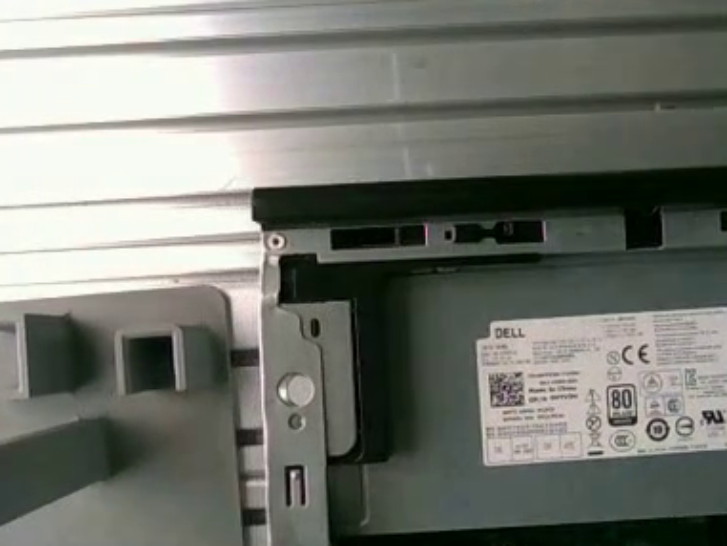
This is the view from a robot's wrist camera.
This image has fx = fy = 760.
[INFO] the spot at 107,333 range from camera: 38.6 cm.
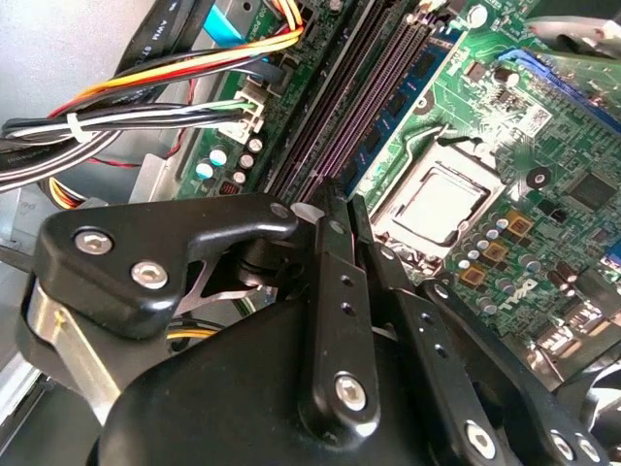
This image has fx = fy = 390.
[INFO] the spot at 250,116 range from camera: 15.4 cm.
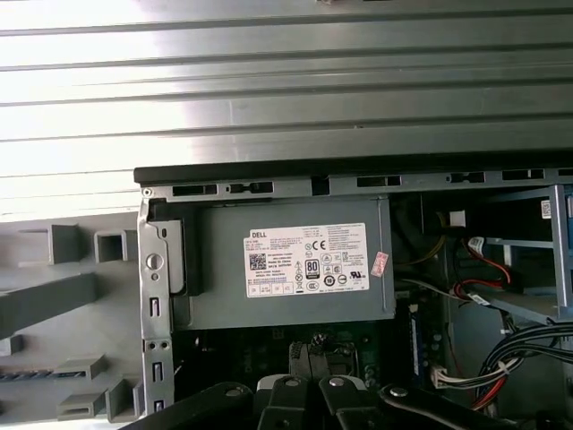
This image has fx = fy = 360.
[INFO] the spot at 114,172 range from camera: 37.9 cm.
